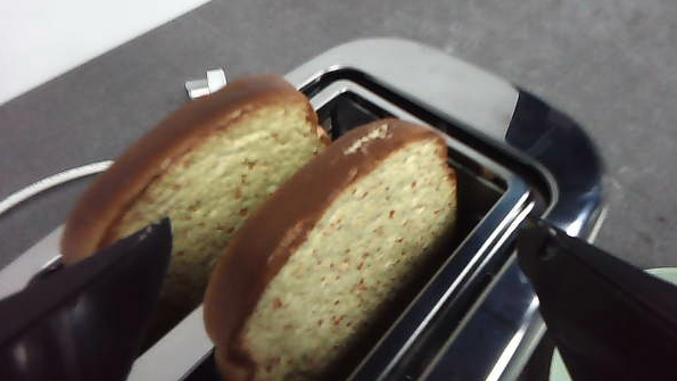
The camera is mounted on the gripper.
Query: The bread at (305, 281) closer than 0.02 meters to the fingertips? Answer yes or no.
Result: No.
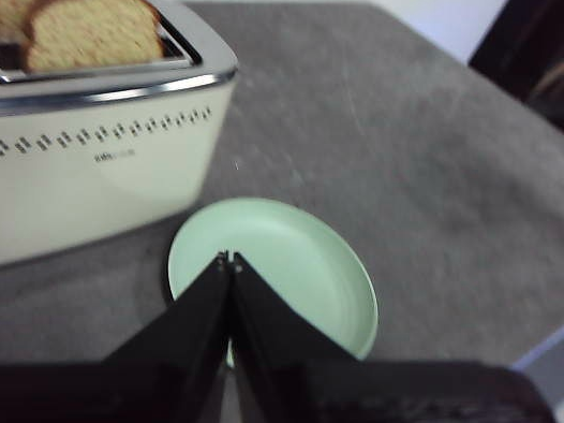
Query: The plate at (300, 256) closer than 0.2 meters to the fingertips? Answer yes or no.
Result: No.
